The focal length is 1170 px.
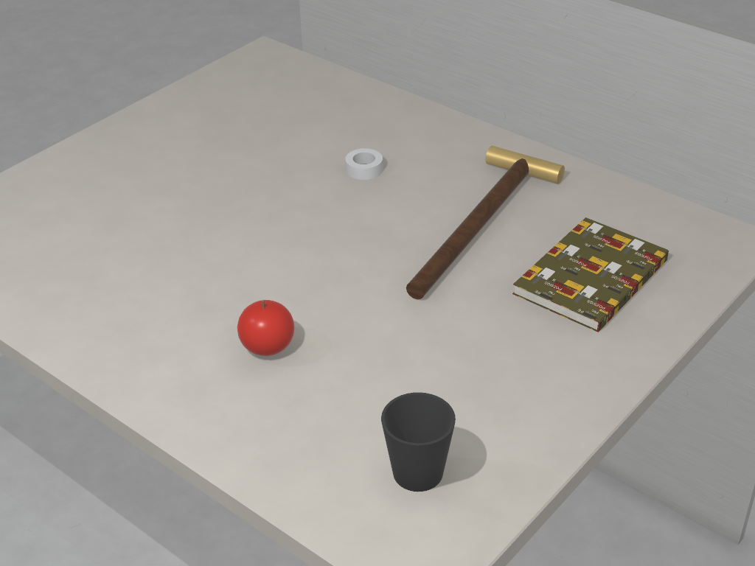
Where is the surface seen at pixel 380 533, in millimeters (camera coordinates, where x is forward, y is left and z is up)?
(1155, -3, -249)

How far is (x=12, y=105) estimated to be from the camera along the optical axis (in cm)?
327.7

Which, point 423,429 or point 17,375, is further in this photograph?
point 17,375

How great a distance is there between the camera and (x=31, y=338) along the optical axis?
1.396 m

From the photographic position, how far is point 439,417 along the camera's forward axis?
3.926 ft

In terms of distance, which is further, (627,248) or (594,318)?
(627,248)

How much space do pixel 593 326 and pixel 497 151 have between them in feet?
1.210

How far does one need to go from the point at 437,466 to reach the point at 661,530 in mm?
1017

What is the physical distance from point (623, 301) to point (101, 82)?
2.317 metres

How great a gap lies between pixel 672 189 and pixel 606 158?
0.374ft

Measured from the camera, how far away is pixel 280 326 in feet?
4.362

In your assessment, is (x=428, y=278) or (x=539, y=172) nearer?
(x=428, y=278)

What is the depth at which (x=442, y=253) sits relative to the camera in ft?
4.823

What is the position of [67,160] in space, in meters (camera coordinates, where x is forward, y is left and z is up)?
(1.706, 0.453, 0.179)

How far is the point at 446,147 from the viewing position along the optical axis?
1.713 m

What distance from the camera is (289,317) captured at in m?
1.345

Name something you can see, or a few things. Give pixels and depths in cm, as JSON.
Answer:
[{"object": "book", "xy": [590, 273], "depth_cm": 144.8}]

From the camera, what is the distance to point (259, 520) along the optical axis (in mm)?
1185
